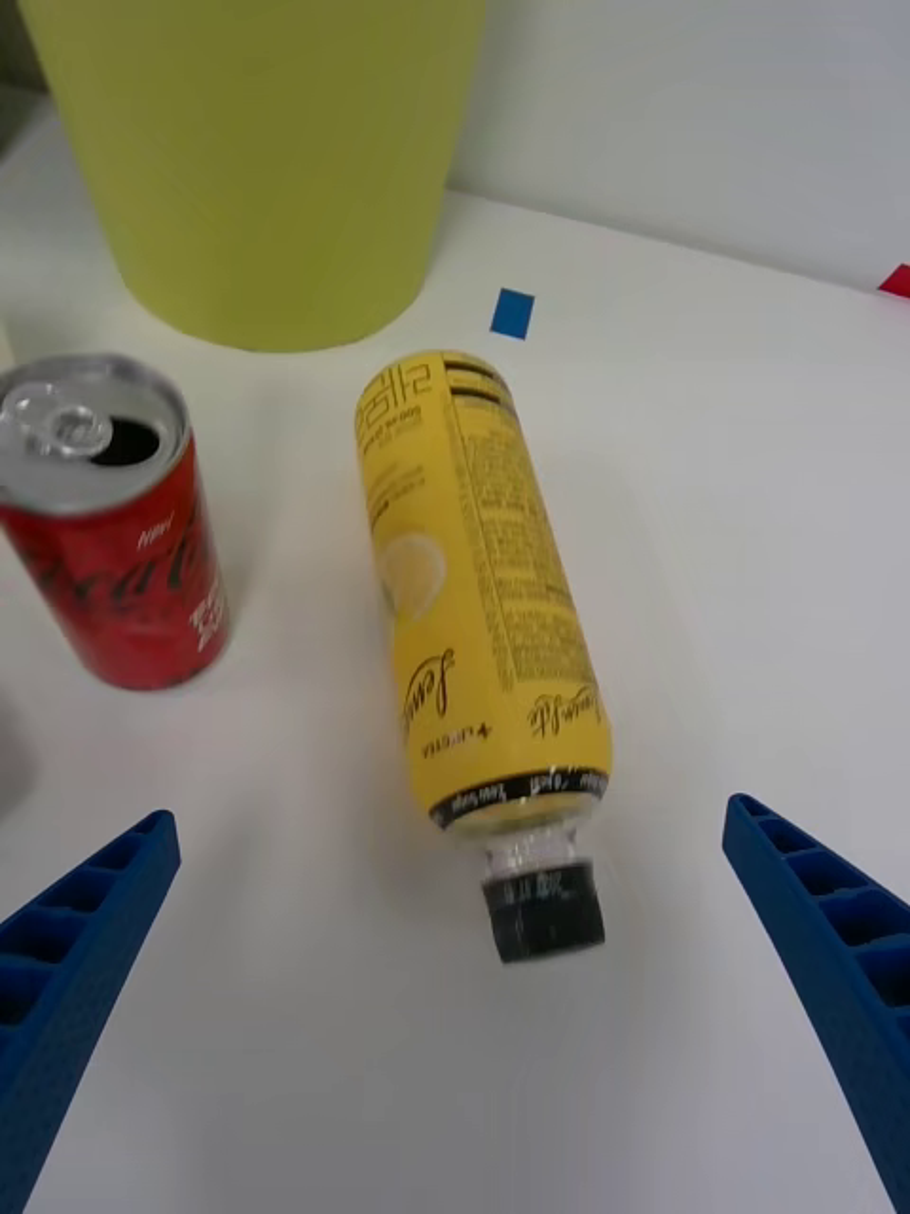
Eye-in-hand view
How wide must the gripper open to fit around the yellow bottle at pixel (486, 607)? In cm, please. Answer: ~5.9 cm
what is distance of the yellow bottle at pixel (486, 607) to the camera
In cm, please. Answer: ~22.0 cm
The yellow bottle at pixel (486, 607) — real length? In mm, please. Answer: ~200 mm
